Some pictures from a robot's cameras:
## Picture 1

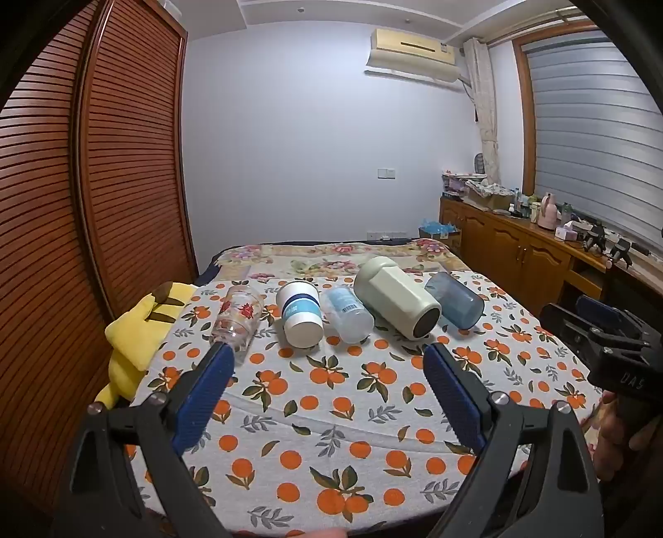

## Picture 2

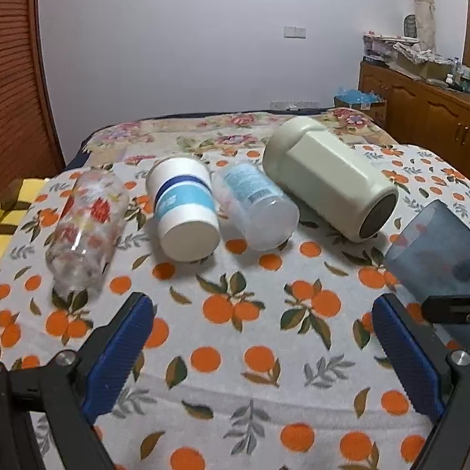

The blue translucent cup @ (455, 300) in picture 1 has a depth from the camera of 37.2 centimeters.
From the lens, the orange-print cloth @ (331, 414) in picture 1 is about 24.7 centimeters away.
